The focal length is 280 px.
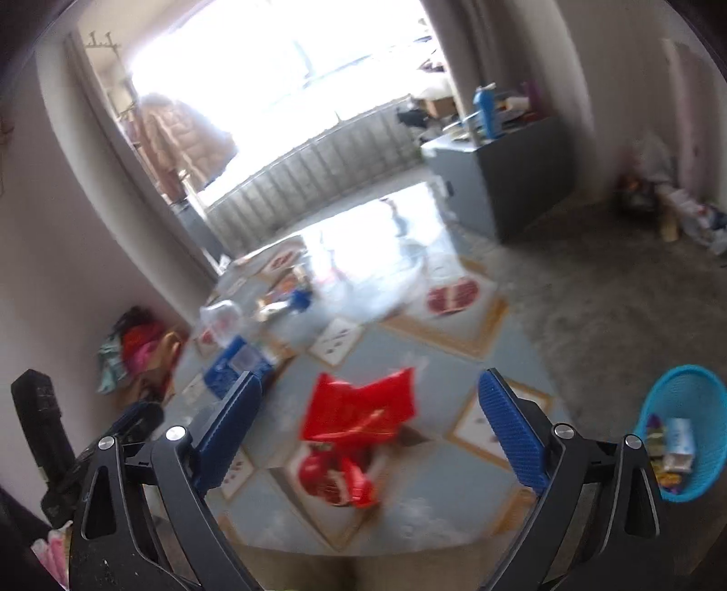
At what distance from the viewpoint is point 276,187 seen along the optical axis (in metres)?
2.106

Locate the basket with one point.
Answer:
(686, 432)

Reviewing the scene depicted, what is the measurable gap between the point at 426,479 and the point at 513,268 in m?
0.873

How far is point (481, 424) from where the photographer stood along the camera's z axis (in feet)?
0.560

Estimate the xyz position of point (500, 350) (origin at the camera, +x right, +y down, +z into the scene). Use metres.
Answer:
(0.103, 0.040, 0.206)

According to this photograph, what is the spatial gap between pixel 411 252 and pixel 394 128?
6.536 feet

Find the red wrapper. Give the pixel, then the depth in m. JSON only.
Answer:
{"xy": [359, 409], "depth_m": 0.204}

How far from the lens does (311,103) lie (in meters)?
1.699

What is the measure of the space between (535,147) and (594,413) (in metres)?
0.913

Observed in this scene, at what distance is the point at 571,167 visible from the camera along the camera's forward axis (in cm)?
91.9

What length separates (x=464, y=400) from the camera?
190 mm

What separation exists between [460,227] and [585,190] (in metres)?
0.653

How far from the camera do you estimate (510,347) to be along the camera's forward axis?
204 mm

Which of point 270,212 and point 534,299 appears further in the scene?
point 270,212

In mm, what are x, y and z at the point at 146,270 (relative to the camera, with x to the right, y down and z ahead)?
(-1061, -142, 1000)

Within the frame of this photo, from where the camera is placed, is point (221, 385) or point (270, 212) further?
point (270, 212)

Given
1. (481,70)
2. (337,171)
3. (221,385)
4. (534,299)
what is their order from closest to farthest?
(221,385)
(534,299)
(481,70)
(337,171)

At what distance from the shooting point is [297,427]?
239 millimetres

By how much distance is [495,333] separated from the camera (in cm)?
22.0
